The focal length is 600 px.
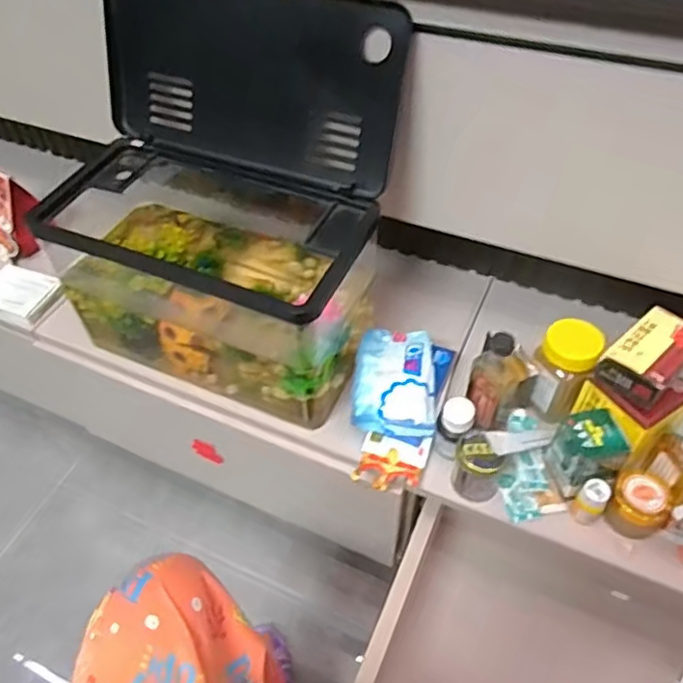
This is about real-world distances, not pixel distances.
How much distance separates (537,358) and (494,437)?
10.8 cm

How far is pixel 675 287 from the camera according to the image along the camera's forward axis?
0.77 m

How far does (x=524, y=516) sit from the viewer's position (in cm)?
61.8

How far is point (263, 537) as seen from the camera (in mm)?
989

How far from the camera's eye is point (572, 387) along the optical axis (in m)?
0.65

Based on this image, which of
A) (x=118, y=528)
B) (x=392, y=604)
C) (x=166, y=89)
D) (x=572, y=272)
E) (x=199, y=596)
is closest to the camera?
(x=199, y=596)

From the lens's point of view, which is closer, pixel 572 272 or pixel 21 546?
pixel 572 272

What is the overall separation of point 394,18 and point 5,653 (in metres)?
0.97

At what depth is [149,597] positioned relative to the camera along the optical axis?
47.9 cm

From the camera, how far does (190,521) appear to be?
3.223ft

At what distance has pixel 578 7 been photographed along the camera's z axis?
74.1 cm

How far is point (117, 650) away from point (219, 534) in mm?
533

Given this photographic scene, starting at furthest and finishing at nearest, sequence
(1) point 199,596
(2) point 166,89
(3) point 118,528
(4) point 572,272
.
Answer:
(3) point 118,528 > (4) point 572,272 > (2) point 166,89 > (1) point 199,596

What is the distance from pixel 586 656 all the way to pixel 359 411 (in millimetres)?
444

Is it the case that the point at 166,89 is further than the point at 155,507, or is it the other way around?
the point at 155,507

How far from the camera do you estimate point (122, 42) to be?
27.41 inches

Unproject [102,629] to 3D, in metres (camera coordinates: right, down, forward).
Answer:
(-0.188, 0.226, 0.473)

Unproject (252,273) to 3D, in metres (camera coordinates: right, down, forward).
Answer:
(-0.117, -0.089, 0.787)

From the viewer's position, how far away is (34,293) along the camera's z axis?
834mm

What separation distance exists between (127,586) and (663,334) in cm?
55.1

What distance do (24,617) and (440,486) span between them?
67.0cm

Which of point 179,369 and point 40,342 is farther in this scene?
point 40,342

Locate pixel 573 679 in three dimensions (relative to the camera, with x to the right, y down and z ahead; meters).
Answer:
(0.281, 0.410, 0.728)
